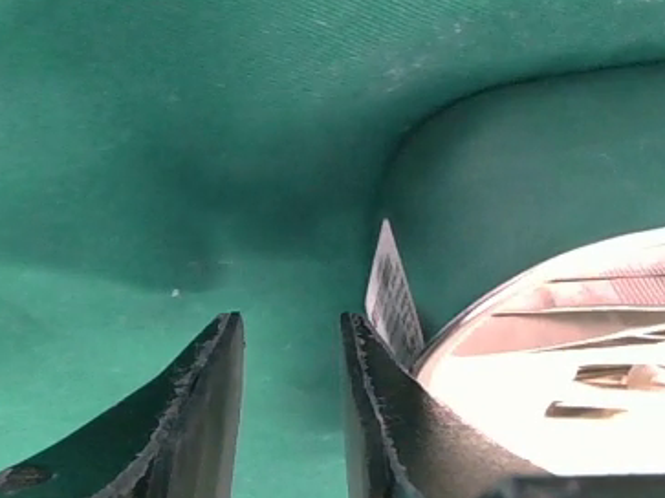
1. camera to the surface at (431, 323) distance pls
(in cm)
Around 12.1 cm.
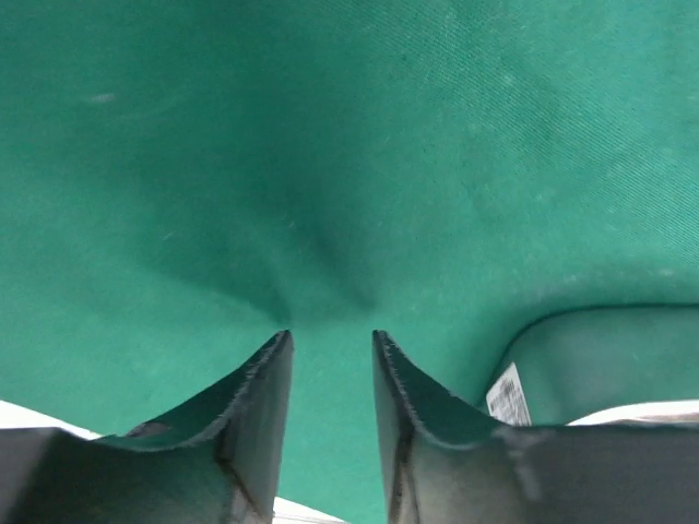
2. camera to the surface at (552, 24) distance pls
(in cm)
Around 9.2 cm.
